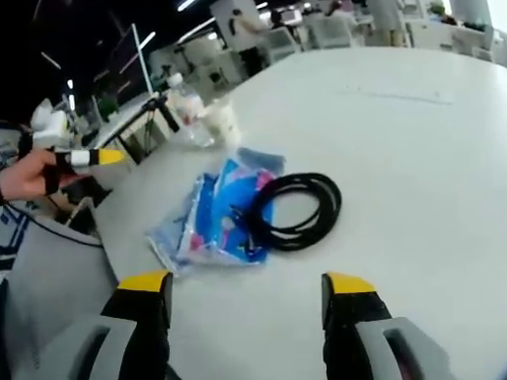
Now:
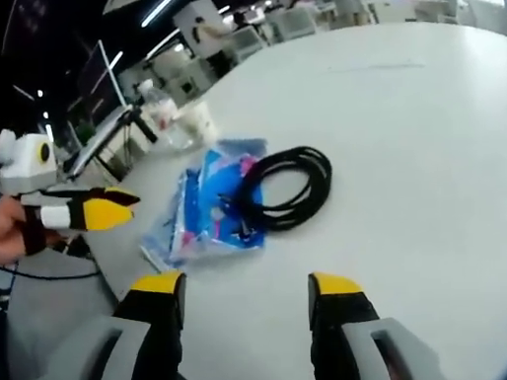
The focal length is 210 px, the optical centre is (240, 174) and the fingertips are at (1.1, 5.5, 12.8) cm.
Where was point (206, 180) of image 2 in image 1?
[222, 188]
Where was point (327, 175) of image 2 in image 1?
[337, 207]
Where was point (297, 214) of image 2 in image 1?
[302, 239]
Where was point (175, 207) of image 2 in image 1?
[188, 206]
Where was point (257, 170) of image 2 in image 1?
[271, 188]
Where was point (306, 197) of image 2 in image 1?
[312, 225]
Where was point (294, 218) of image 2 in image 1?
[299, 242]
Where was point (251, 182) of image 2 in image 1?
[263, 198]
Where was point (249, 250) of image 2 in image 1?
[253, 264]
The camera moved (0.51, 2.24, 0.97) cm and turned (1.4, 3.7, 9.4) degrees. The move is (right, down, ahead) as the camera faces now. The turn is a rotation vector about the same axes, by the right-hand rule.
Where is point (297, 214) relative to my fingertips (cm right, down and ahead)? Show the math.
Match in image 1: (302, 239)
Lens distortion: too large to triangulate
Depth ≈ 18.6 cm
Right of the camera ≈ 5.2 cm
Down from the camera ≈ 3.7 cm
Offset = (right, down, depth) - fingertips = (5.2, 3.7, 18.6) - (1.1, 5.5, 12.8) = (4.1, -1.8, 5.8) cm
Is that point where the fingertips would close? no
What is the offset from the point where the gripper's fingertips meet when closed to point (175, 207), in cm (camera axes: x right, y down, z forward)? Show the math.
Match in image 1: (188, 206)
Lens distortion: small
Without the rotation = (188, 206) rotated by (-1.4, -3.7, -9.4) degrees = (180, 221)
Disparity in y = 221 - 207 = 14 px
Pixels from centre = 221 - 174 = 47 px
Depth = (focal length · move down - pixels from centre · move ahead) / disparity = (210 · 2.24 - 47 · 0.97) / 14 = (470.4 - 45.59) / 14 = 424.81 / 14 = 30.3 cm
Right of the camera ≈ -10.0 cm
Down from the camera ≈ 5.0 cm
Offset = (right, down, depth) - fingertips = (-10.0, 5.0, 30.3) - (1.1, 5.5, 12.8) = (-11.1, -0.5, 17.5) cm
Is that point where the fingertips would close? no
